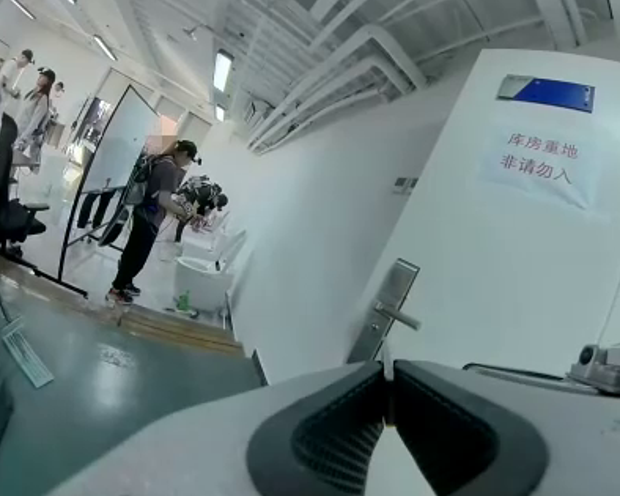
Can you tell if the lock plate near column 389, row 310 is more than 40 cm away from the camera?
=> Yes.
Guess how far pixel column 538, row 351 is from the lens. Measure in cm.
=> It's 30 cm away.
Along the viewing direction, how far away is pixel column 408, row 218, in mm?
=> 624 mm from the camera.
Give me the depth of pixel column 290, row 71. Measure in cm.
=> Somewhere near 221 cm.
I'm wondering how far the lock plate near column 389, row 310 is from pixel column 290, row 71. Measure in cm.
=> I'd say 262 cm.
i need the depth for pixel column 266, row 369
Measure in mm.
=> Looks like 1516 mm.
